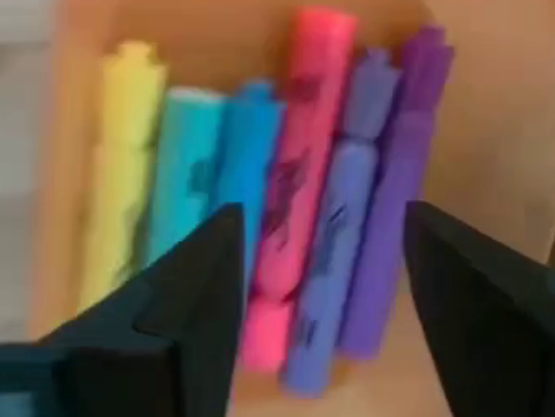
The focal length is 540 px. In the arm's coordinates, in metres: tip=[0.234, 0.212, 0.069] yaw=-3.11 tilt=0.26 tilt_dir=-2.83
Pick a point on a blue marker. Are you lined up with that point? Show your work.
Blue marker: at (248, 132)
Spot straight below the gripper: (271, 146)
Gap right in the picture ~ -0.007 m
Gap up in the picture ~ 0.005 m
Picture right, in the arm's axes = (cos(yaw), sin(yaw)) = (cos(-3.11), sin(-3.11)) = (-1.000, -0.032)
Picture up, in the arm's axes = (-sin(yaw), cos(yaw)) = (0.032, -1.000)
Move = gap right * picture right + gap up * picture up = -0.007 * (-1.000, -0.032) + 0.005 * (0.032, -1.000) = (0.007, -0.005) m
New position = tip + move = (0.234, 0.212) + (0.007, -0.005) = (0.241, 0.207) m
Distance to move = sqrt(0.007**2 + (-0.005)**2) = 0.009 m
Lined up (within 0.02 m)? 0.009 < 0.02, so yes
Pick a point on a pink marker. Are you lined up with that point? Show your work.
Pink marker: at (325, 27)
Spot straight below the gripper: (271, 146)
Gap right in the picture ~ 0.017 m
Gap up in the picture ~ 0.035 m
Picture right, in the arm's axes = (cos(yaw), sin(yaw)) = (cos(-3.11), sin(-3.11)) = (-1.000, -0.032)
Picture up, in the arm's axes = (-sin(yaw), cos(yaw)) = (0.032, -1.000)
Move = gap right * picture right + gap up * picture up = 0.017 * (-1.000, -0.032) + 0.035 * (0.032, -1.000) = (-0.016, -0.036) m
New position = tip + move = (0.234, 0.212) + (-0.016, -0.036) = (0.218, 0.176) m
Distance to move = sqrt((-0.016)**2 + (-0.036)**2) = 0.039 m
Lined up (within 0.02 m)? 0.039 >= 0.02, so no
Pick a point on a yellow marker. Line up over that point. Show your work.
Yellow marker: at (132, 69)
Spot straight below the gripper: (271, 146)
Gap right in the picture ~ -0.039 m
Gap up in the picture ~ 0.025 m
Picture right, in the arm's axes = (cos(yaw), sin(yaw)) = (cos(-3.11), sin(-3.11)) = (-1.000, -0.032)
Picture up, in the arm's axes = (-sin(yaw), cos(yaw)) = (0.032, -1.000)
Move = gap right * picture right + gap up * picture up = -0.039 * (-1.000, -0.032) + 0.025 * (0.032, -1.000) = (0.040, -0.024) m
New position = tip + move = (0.234, 0.212) + (0.040, -0.024) = (0.274, 0.188) m
Distance to move = sqrt(0.040**2 + (-0.024)**2) = 0.047 m
Already lined up (within 0.02 m)? 0.047 >= 0.02, so no
